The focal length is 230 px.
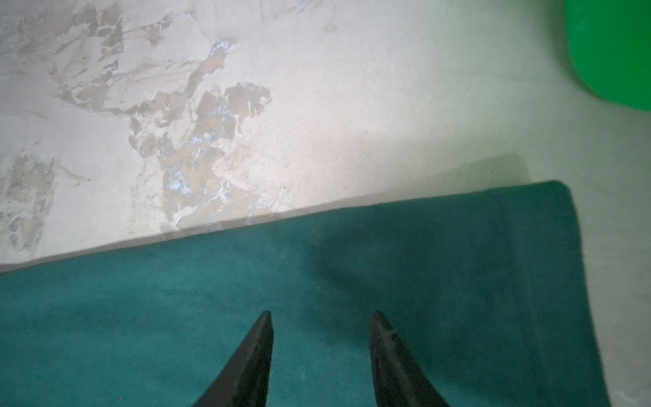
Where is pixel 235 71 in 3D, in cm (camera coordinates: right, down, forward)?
(-6.3, -8.8, 16.7)

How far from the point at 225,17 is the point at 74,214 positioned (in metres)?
0.196

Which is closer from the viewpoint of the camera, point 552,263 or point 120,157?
point 552,263

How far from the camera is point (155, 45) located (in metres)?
0.194

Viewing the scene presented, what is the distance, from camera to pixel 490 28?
123mm

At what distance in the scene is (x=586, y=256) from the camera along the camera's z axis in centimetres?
10.0

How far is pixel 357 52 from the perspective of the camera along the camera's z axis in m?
0.143

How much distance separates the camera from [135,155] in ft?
0.599

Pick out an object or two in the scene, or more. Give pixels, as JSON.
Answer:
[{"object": "bright green basket", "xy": [613, 53]}]

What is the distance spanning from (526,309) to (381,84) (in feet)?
0.418

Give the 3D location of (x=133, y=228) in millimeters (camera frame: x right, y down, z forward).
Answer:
(-142, 20, 172)

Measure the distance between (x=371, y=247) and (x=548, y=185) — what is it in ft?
0.281

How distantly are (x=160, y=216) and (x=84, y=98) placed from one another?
0.149 m

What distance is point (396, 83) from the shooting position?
133 millimetres

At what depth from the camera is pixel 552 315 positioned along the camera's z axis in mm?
98

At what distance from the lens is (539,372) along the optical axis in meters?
0.097

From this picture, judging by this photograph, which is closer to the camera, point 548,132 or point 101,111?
point 548,132
